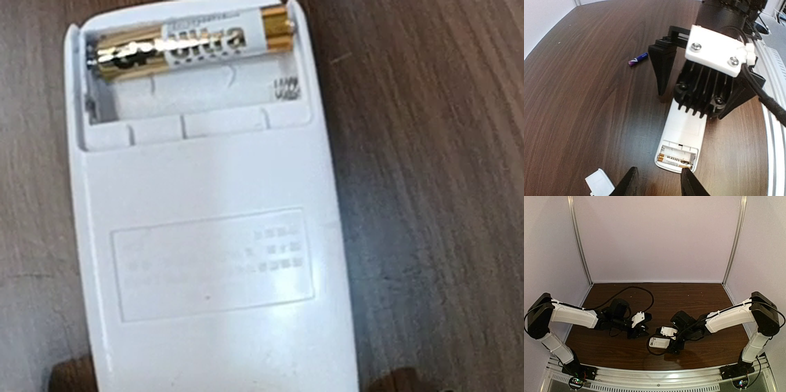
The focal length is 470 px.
Operator: Say how much deeper the spot at (369, 57) sits than the remote control at (209, 294).
Robot: Just about 2.7 centimeters.
Operator: Say how much deeper the spot at (432, 247) sits than the spot at (263, 271).
Robot: Just about 2.3 centimeters.
Operator: What is the depth value of the spot at (211, 93)?
Robot: About 9.9 centimeters from the camera.
Operator: Looking at this photo, what's the depth of the spot at (251, 386)?
Robot: About 8.7 centimeters.
Operator: Where along the depth axis is the spot at (7, 126), counting from the camera?
Robot: 10.4 centimeters.
